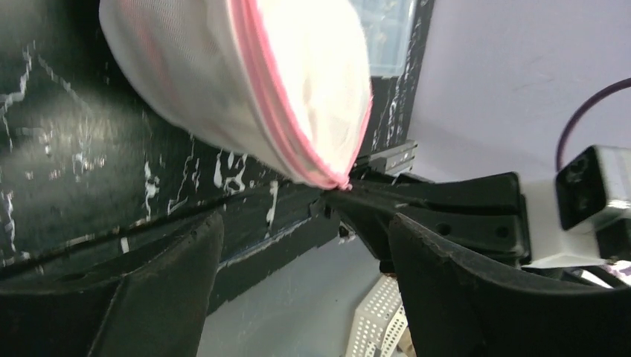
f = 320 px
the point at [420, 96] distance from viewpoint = 72.3 cm
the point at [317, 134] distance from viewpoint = 17.3 cm
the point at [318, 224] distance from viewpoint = 47.9 cm
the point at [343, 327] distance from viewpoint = 72.7 cm
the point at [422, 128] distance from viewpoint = 74.2 cm
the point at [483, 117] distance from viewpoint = 66.3 cm
